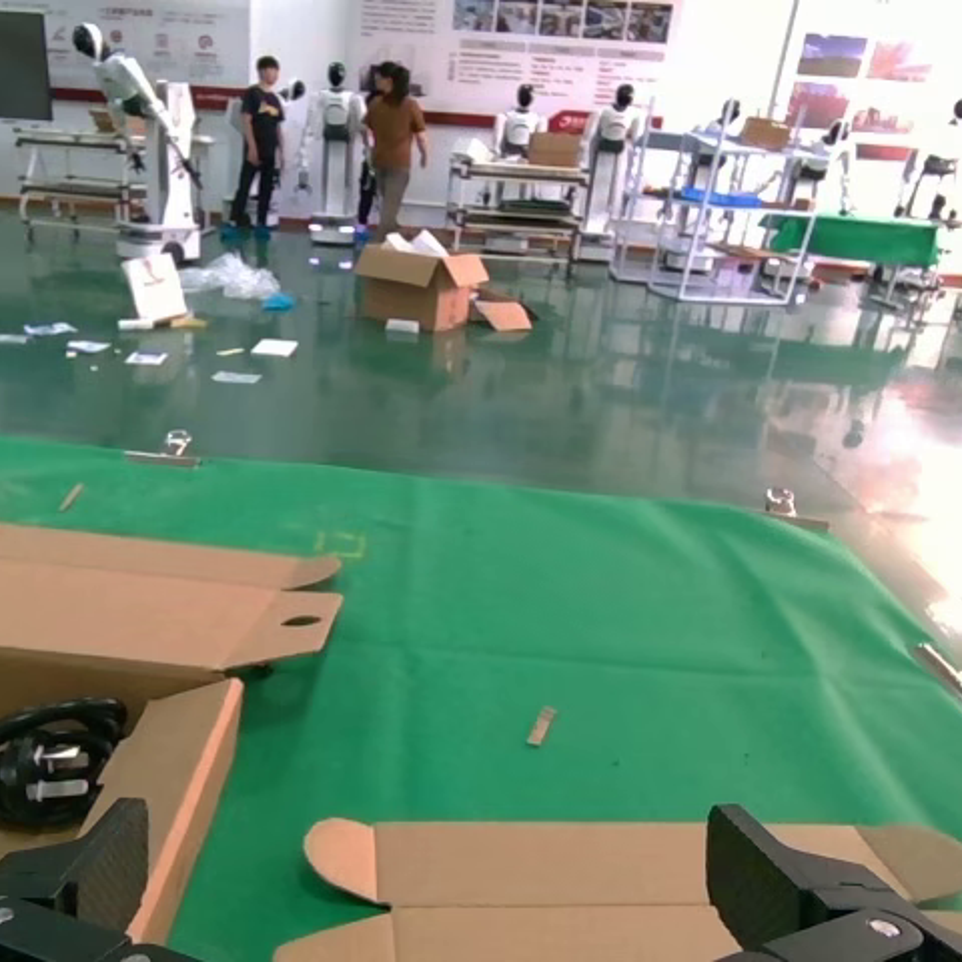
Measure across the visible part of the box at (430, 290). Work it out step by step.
Physical size ≈ 56.8 cm
Opposite edges: (364, 285), (470, 294)
Apparent size = √((470 − 364)² + (294 − 285)²) = 106 px
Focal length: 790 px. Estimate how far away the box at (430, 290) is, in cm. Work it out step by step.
Distance from the camera = focal length × physical size / apparent size = 790 × 56.8 / 106 = 423.3 cm
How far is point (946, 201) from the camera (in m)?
4.804
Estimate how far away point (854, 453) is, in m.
2.946
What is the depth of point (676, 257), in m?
5.167
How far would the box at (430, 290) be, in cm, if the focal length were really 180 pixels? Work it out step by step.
Distance from the camera = focal length × physical size / apparent size = 180 × 56.8 / 106 = 96.5 cm
